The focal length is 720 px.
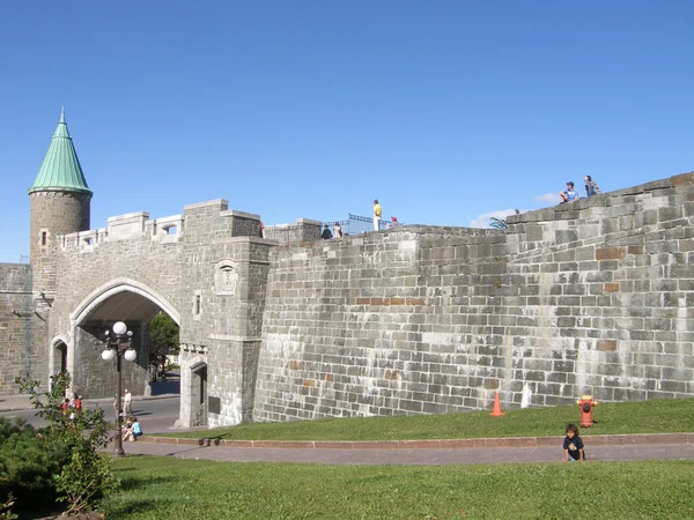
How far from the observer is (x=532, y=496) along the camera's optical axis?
25.2 feet

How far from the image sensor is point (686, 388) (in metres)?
12.1

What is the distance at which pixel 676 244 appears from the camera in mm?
12367

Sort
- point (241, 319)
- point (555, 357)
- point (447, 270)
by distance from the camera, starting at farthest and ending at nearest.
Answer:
1. point (241, 319)
2. point (447, 270)
3. point (555, 357)

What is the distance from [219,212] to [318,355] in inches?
240

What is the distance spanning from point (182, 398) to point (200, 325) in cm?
286

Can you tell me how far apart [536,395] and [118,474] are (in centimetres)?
800

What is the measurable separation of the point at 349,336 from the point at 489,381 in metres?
4.84

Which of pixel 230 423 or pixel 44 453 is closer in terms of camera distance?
pixel 44 453

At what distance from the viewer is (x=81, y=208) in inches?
1351

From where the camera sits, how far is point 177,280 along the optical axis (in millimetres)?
25625

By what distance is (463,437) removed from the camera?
1263 cm

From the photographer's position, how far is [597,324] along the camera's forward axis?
13531 mm

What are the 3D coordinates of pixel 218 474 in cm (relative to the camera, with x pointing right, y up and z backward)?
(-202, -336, -1133)

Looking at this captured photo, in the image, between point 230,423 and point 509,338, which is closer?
point 509,338

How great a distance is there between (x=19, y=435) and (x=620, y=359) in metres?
9.93

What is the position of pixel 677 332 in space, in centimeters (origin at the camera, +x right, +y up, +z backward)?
(560, -123, -1228)

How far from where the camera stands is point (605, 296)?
1344 cm

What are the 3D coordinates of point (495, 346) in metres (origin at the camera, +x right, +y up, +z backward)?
(3.16, -1.83, -15.38)

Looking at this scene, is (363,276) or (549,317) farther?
(363,276)

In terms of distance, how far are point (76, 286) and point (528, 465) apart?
27.1 m

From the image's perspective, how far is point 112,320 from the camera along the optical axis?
3406 cm

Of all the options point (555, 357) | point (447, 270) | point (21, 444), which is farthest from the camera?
point (447, 270)
